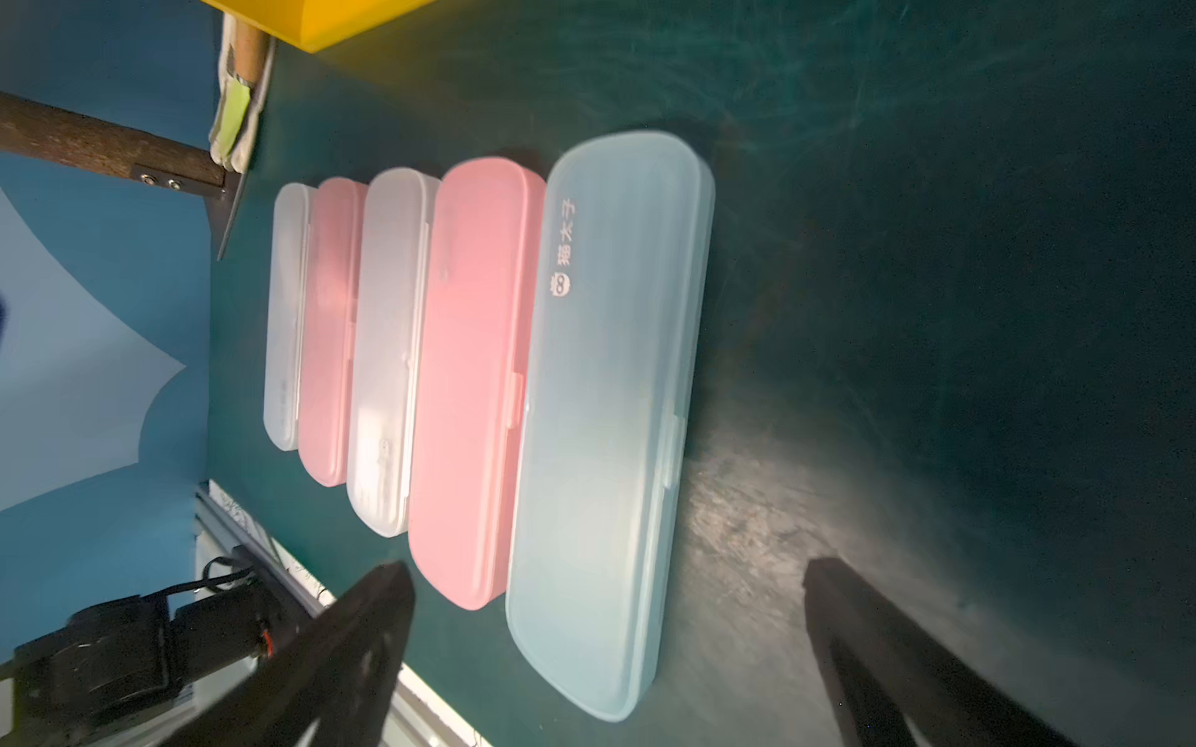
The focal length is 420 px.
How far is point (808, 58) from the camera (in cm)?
13.7
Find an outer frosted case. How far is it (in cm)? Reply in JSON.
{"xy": [628, 203], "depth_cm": 15.9}
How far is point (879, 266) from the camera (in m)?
0.127
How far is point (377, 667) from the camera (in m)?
0.086
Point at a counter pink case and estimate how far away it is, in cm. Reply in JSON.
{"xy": [483, 255], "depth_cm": 20.6}
